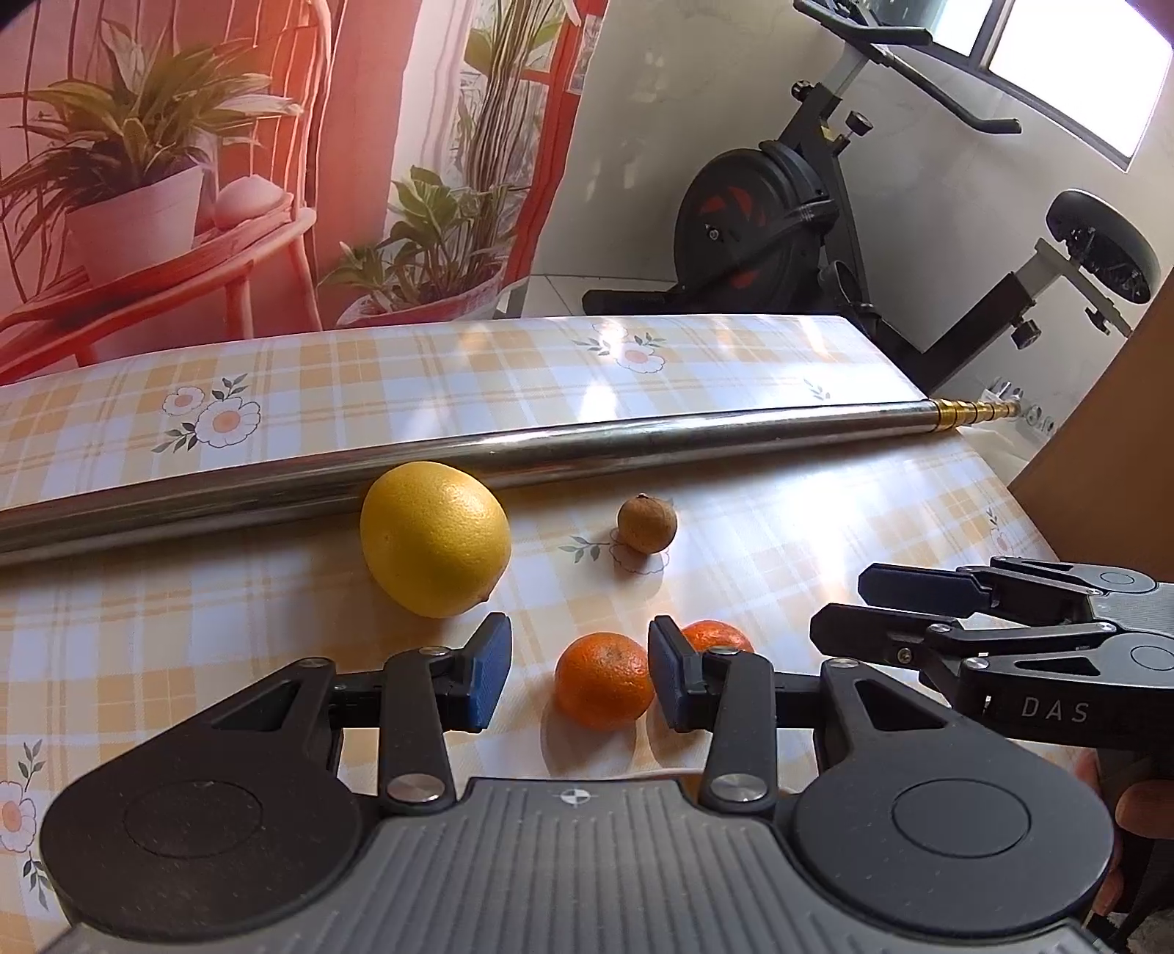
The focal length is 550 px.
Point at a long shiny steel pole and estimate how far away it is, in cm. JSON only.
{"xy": [275, 492], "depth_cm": 20.7}
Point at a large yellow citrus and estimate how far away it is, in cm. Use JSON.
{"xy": [434, 531], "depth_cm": 18.4}
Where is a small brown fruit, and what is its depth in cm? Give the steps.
Location: (646, 525)
Opposite edges: (617, 515), (675, 534)
Span in the image = sqrt((675 - 617)^2 + (534 - 515)^2) = 61 px
Real span: about 2.8 cm
Distance = focal length * real span / span in the image = 550 * 2.8 / 61 = 25.2 cm
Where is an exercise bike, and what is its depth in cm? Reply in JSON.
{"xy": [764, 236], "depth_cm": 103.1}
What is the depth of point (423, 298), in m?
0.77
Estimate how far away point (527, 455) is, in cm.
25.3
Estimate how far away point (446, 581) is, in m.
0.19
